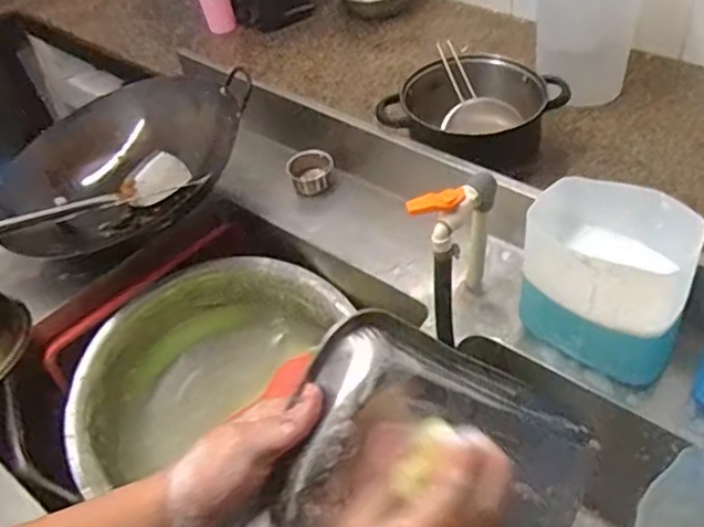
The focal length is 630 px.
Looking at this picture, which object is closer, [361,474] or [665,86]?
[361,474]

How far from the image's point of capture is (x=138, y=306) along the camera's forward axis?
1.023 m

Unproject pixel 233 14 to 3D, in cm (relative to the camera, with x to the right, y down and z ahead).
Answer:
(-28.0, -60.0, 150.1)

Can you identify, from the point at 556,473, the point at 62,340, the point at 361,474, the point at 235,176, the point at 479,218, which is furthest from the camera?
the point at 235,176

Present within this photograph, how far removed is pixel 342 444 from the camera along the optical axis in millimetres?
440

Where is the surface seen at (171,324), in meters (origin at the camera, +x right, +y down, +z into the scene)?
(-0.278, 0.090, 1.069)

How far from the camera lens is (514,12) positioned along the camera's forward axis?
1374 millimetres

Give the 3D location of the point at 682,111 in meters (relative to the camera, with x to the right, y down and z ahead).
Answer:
(0.602, -0.276, 1.047)

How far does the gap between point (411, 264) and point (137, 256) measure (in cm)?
43.2

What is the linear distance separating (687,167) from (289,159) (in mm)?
675

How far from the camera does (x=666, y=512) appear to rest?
720 mm

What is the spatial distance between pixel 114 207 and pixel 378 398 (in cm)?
77.2

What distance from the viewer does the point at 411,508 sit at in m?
0.417

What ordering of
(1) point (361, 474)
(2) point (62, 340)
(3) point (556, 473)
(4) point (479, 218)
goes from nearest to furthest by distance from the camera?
(1) point (361, 474), (3) point (556, 473), (4) point (479, 218), (2) point (62, 340)

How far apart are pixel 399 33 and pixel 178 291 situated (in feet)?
2.413

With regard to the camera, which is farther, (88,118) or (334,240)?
(88,118)

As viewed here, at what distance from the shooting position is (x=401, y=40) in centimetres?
133.1

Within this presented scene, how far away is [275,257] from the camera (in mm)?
1052

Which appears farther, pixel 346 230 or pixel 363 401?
pixel 346 230

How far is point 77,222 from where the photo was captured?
1.073 m

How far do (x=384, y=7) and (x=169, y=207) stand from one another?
2.317 ft

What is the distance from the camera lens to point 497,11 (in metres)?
1.361

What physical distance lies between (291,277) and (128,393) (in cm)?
28.5
